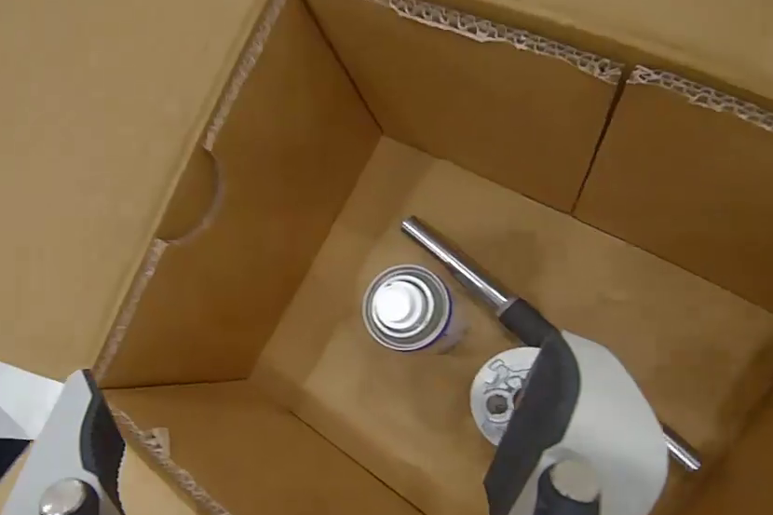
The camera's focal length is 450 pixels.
Judging by eye, the metal rod @ (451, 261) is 300 mm from the camera.
Measured point to point, the metal rod @ (451, 261) and the spray can @ (407, 308) are 101 mm apart.
The camera is separated from the spray can @ (407, 308) by 215 mm.
From the image, the width of the spray can @ (407, 308) is estimated at 45 mm.
